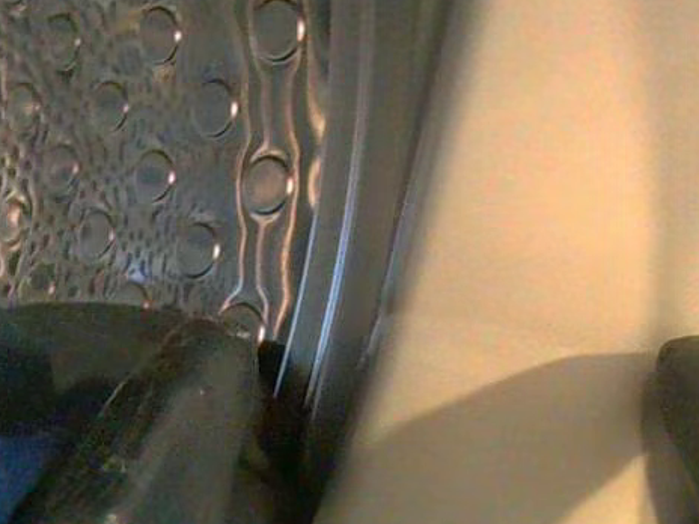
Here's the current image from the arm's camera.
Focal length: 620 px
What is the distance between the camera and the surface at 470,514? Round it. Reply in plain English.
Approximately 11cm.
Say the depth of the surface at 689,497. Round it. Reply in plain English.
I'd estimate 9cm.
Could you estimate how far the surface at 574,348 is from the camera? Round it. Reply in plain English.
The surface at 574,348 sits about 10cm away.
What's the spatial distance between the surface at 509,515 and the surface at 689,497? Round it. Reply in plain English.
Looks like 3cm.
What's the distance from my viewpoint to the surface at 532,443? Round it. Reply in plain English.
That's 11cm.
